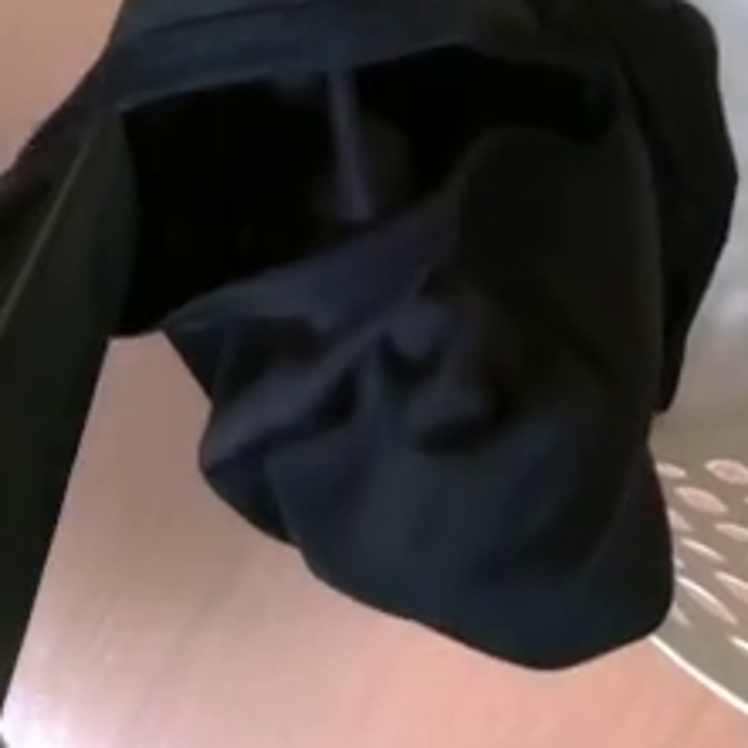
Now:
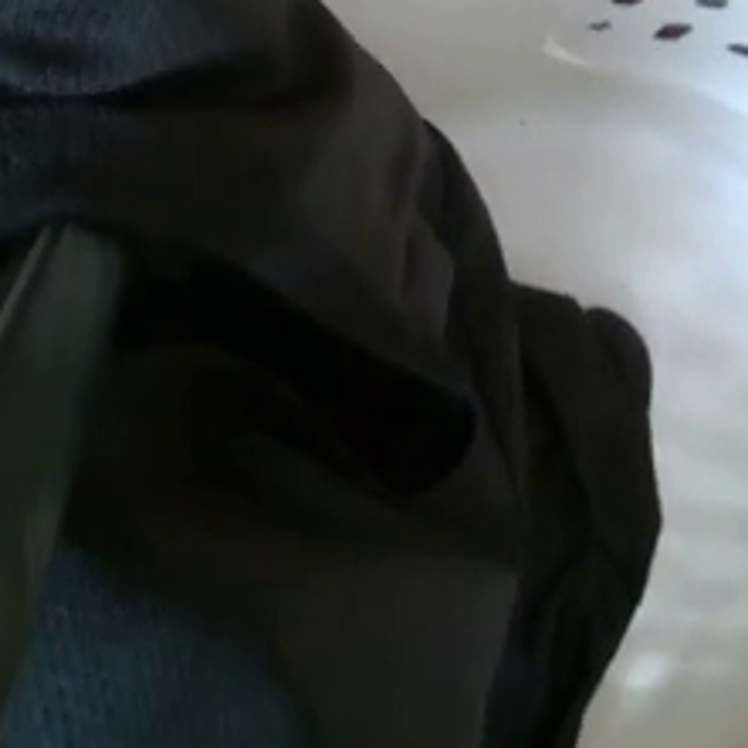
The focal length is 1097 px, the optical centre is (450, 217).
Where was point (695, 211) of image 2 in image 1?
out of view
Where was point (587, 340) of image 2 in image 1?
[661, 26]
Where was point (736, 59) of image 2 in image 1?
out of view
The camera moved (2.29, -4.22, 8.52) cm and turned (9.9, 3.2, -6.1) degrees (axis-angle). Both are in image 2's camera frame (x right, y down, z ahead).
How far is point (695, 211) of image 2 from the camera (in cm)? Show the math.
Same point in image 1: out of view, so can't triangulate
Depth ≈ 50.1 cm
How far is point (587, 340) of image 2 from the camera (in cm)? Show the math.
Same point in image 1: (661, 26)
Lens distortion: small
Without the rotation = (661, 26) rotated by (-9.9, -3.2, 6.1) degrees = (604, 238)
Parallax in y = 238 - 340 = -102 px
Pixels from centre = 238 - 217 = 21 px
Depth = (focal length * move down - pixels from centre * move ahead) / parallax = (1097 * (-4.22) - 21 * 8.52) / (-102) = (-4629.34 - 178.92) / (-102) = -4808.26 / (-102) = 47.1 cm
